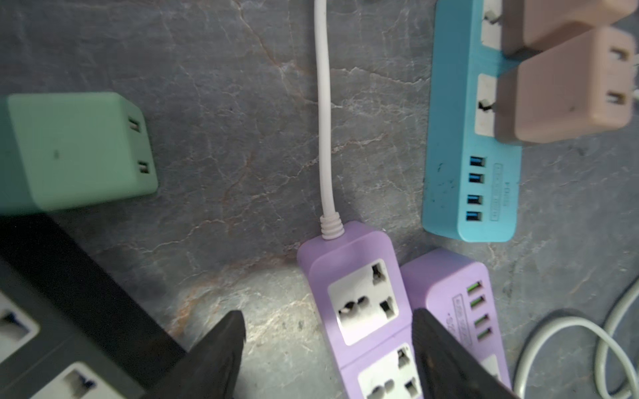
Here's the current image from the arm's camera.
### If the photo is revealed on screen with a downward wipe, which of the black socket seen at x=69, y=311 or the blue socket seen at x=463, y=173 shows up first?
the blue socket

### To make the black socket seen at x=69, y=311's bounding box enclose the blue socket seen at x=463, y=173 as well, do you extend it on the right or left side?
right

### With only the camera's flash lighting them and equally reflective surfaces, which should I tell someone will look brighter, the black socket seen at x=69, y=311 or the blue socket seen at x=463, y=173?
the black socket

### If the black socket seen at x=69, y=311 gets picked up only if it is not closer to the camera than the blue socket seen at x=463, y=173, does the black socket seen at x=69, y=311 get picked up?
no

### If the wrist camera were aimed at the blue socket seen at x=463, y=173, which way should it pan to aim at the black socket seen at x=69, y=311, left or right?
left

